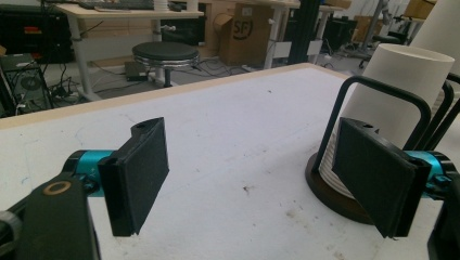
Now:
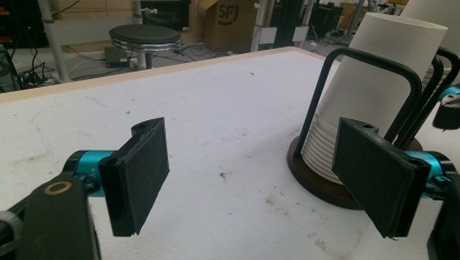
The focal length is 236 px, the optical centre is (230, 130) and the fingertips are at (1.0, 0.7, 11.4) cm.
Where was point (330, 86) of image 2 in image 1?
[346, 107]
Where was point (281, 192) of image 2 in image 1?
[300, 206]
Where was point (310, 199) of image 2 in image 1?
[328, 214]
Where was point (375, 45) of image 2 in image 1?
[387, 74]
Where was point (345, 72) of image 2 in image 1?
[360, 97]
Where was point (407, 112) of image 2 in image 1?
[419, 133]
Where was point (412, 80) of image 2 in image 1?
[422, 107]
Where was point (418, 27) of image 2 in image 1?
[427, 60]
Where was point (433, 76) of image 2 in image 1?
[444, 99]
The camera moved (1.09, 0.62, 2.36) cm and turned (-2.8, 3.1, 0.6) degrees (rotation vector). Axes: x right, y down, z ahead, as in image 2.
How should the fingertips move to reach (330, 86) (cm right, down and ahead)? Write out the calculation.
In image 1: (346, 107)
Lens distortion: small, but the shift is too small to rely on once the turn is undone
Depth ~ 20.9 cm
Right of the camera = (x - centre x) * depth / focal length = (330 - 230) * 20.9 / 236 = 8.9 cm
Down from the camera = (y - centre y) * depth / focal length = (86 - 130) * 20.9 / 236 = -3.9 cm
From the fingertips = (right, down, depth) - fingertips = (8.9, -3.9, 20.9) - (1.0, 0.7, 11.4) = (7.9, -4.6, 9.5) cm
Is that point where the fingertips would close? no
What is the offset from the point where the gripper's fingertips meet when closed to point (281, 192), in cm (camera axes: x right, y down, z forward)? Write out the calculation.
In image 1: (300, 206)
Lens distortion: small
Without the rotation = (300, 206) rotated by (2.8, -3.1, -0.6) degrees = (286, 192)
Shift in x = 286 - 281 = 5 px, too small to triangulate
Depth ~ 22.1 cm
Right of the camera = (x - centre x) * depth / focal length = (281 - 230) * 22.1 / 236 = 4.8 cm
Down from the camera = (y - centre y) * depth / focal length = (192 - 130) * 22.1 / 236 = 5.8 cm
From the fingertips = (right, down, depth) - fingertips = (4.8, 5.8, 22.1) - (1.0, 0.7, 11.4) = (3.8, 5.1, 10.7) cm
Is that point where the fingertips would close? no
